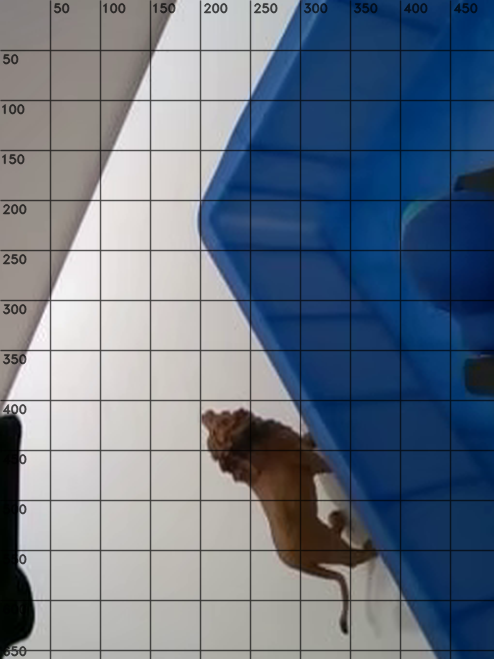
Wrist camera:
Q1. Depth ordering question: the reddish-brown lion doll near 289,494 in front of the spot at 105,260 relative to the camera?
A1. Yes

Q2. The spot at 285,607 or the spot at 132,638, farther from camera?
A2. The spot at 132,638

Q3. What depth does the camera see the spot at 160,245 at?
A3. 539 mm

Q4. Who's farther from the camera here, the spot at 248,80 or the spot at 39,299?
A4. The spot at 39,299

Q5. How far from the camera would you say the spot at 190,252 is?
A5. 508 mm

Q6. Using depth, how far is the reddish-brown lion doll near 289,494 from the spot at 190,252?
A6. 203 mm

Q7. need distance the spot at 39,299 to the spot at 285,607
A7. 382 mm

